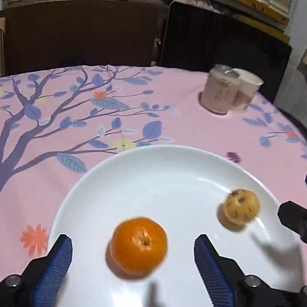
(1) distance camera the white plate at pixel (170, 171)
(Unit: mm)
Solution: ~248 mm
(2) distance camera the small yellowish-brown fruit at pixel (241, 210)
(Unit: mm)
Solution: ~198 mm
(3) distance camera the orange at pixel (139, 246)
(Unit: mm)
Solution: ~157 mm
(4) Does a 30 mm opening suffice to grasp the orange at pixel (139, 246) across its width? True or false?
Solution: false
